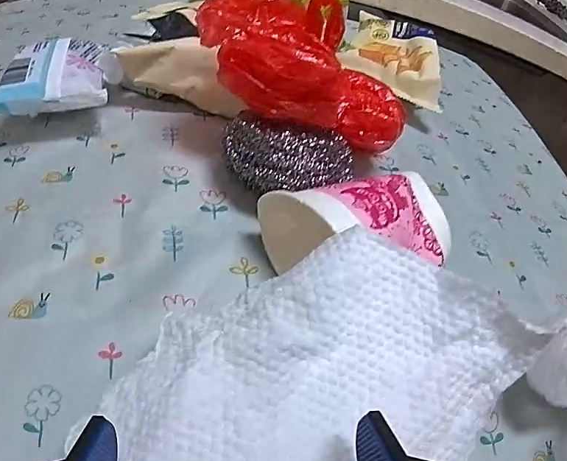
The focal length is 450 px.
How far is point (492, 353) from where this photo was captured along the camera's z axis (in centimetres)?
14.3

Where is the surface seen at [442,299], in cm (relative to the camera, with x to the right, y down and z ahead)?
(5.4, 2.2, 14.7)

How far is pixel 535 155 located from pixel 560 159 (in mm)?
460

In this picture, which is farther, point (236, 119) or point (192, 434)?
point (236, 119)

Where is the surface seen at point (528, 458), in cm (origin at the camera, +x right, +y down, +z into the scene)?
(13.0, 10.9, 18.7)

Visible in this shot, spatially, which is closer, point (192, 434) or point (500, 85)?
point (192, 434)

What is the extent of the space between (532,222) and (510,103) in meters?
0.245

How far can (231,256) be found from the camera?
234mm

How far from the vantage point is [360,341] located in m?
0.139

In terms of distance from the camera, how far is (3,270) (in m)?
0.199

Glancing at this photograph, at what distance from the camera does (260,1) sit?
0.232 meters

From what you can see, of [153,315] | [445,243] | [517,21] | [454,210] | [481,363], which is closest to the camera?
[481,363]

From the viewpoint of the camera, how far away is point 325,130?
26.4 centimetres

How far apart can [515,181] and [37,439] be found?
39.3cm

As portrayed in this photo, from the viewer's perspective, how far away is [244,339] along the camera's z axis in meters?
0.135

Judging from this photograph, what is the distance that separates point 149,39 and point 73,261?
180mm

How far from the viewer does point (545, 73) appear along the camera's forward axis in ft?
2.054

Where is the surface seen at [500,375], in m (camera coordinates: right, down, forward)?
(0.078, 0.048, 0.141)

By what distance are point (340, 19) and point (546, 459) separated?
265 mm

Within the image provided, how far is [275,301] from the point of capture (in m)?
0.141

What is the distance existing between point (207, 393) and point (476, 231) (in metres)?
0.236

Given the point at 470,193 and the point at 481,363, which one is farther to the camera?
the point at 470,193

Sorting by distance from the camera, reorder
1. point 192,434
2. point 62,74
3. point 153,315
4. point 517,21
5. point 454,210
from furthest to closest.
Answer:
point 517,21 → point 454,210 → point 62,74 → point 153,315 → point 192,434
